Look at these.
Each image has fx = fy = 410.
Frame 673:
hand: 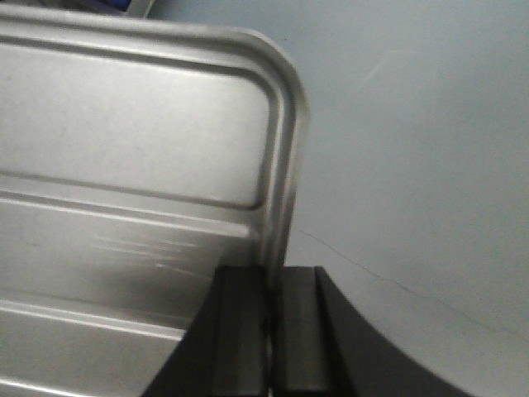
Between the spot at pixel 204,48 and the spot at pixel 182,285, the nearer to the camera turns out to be the spot at pixel 204,48.
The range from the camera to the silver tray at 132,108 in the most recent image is 112 mm.
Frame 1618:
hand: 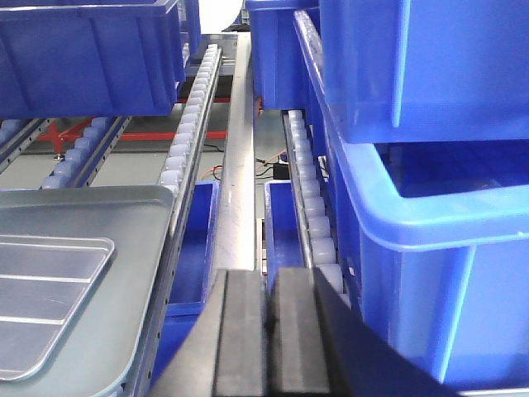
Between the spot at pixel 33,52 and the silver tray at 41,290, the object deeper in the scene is the spot at pixel 33,52.
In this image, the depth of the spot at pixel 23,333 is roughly 316 mm.
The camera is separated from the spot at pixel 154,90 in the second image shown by 648 mm.
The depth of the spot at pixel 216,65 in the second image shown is 973 mm.
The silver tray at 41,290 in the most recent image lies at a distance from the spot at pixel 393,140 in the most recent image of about 316 mm.
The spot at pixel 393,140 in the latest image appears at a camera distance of 227 mm.
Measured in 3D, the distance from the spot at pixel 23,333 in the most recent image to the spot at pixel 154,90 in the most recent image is 423 mm.
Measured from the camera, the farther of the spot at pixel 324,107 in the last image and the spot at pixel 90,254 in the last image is the spot at pixel 90,254 in the last image.
